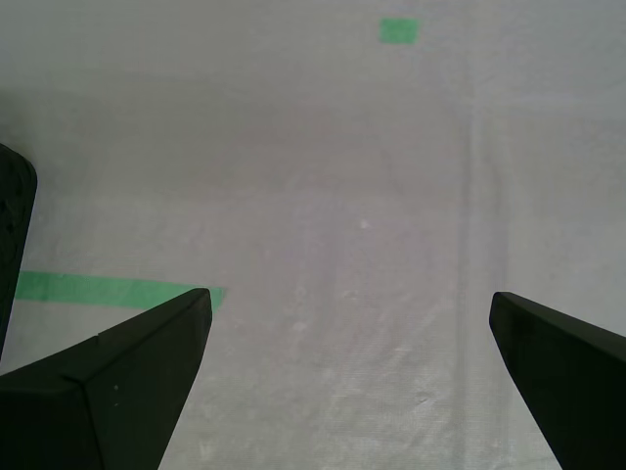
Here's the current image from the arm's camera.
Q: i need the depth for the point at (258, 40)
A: Roughly 283 mm
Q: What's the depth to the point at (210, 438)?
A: Roughly 243 mm
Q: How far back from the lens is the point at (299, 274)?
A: Roughly 263 mm
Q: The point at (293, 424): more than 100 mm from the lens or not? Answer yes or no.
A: Yes
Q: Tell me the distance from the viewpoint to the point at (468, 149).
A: Roughly 281 mm
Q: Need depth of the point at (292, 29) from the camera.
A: Roughly 285 mm
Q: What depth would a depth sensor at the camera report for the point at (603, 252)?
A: Roughly 277 mm
